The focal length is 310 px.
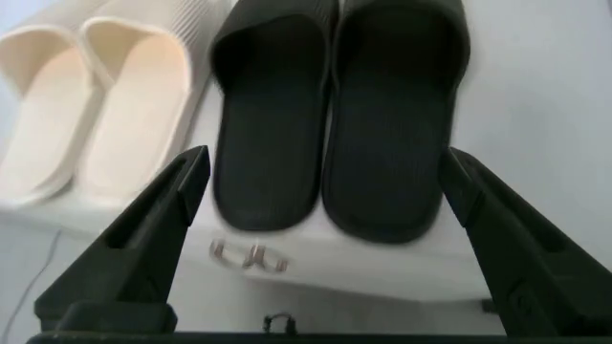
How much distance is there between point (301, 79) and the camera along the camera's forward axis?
0.904 feet

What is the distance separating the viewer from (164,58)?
319mm

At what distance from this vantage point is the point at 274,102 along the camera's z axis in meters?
0.277

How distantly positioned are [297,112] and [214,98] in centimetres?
8.9

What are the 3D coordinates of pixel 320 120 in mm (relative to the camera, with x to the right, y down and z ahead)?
(13, -42, 262)

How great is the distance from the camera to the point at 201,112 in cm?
30.0

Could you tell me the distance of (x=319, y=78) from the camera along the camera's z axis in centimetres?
26.9

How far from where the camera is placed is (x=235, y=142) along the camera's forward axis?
270mm

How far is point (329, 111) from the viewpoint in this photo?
10.67 inches

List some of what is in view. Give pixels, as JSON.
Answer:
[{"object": "black slippers", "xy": [387, 143]}]

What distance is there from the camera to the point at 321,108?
265 millimetres

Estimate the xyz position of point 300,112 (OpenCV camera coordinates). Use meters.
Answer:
(-0.004, -0.051, 0.268)
